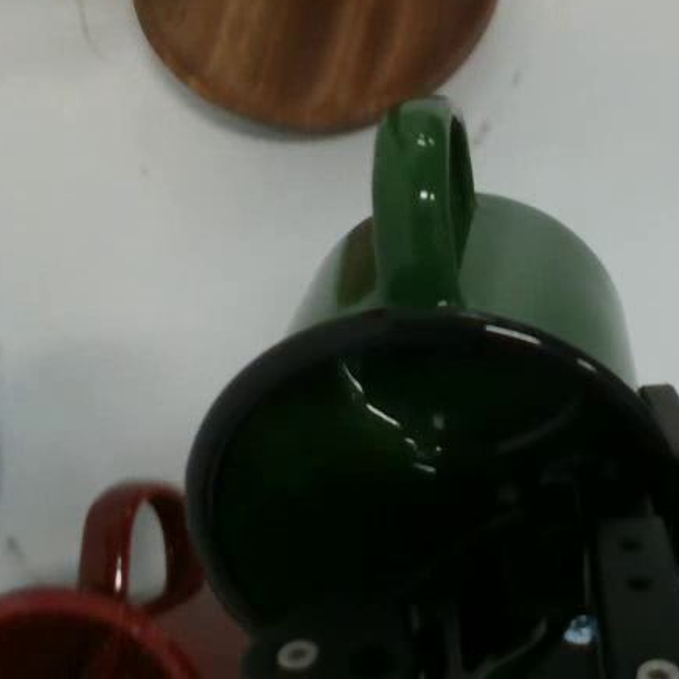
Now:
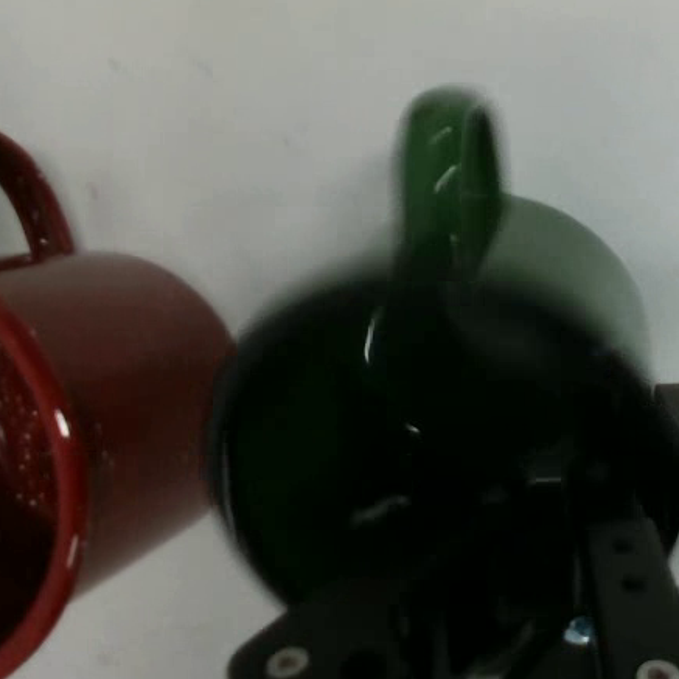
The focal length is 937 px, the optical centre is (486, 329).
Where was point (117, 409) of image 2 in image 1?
out of view
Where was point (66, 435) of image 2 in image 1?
out of view
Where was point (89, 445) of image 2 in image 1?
out of view
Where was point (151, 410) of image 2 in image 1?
out of view
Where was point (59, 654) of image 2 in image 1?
out of view
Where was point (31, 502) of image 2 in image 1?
out of view
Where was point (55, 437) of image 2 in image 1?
out of view
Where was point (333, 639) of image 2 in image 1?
on the gripper
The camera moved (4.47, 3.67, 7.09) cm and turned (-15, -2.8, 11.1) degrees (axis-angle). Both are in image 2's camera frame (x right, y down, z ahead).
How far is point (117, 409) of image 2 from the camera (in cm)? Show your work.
Same point in image 1: out of view, so can't triangulate
Estimated depth ≈ 20.2 cm
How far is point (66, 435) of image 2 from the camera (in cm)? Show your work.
Same point in image 1: out of view, so can't triangulate
Estimated depth ≈ 18.2 cm
